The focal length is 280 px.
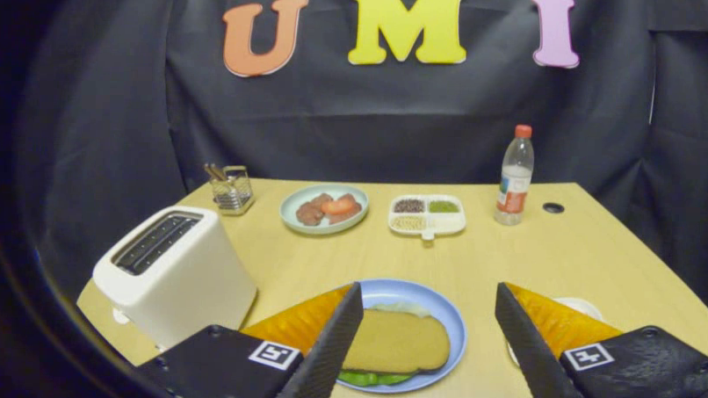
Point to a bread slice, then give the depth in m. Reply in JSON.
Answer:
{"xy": [398, 342], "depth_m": 0.291}

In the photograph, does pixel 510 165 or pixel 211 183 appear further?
pixel 211 183

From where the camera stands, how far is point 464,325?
295mm

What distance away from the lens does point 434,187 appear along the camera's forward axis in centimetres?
74.5

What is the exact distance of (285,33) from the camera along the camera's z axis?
744 millimetres

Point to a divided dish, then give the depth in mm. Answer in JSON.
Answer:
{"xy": [428, 213], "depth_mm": 598}

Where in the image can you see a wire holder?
[231, 188]

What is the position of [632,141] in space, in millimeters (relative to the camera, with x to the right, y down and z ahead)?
(953, -204, 609)

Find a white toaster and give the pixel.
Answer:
(174,272)

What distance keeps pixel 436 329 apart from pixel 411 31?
83.9 cm

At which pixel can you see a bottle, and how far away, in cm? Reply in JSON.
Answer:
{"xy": [516, 177], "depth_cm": 48.0}

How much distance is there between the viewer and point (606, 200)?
0.771 meters

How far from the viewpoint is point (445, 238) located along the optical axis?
20.97 inches

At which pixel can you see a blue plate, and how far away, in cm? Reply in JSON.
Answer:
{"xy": [445, 312], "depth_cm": 33.2}

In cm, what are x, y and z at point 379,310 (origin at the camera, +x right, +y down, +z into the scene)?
(2.3, 17.1, 35.1)

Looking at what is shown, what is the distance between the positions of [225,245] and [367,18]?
2.562 feet

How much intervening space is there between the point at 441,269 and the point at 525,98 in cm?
66.4

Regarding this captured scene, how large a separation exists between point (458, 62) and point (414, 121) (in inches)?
9.74

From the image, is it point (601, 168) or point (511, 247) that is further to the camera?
point (601, 168)

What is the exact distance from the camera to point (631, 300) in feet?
0.820

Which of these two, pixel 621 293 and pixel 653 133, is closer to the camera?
pixel 621 293

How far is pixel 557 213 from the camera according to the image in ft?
1.819

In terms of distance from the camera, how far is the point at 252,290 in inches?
15.66
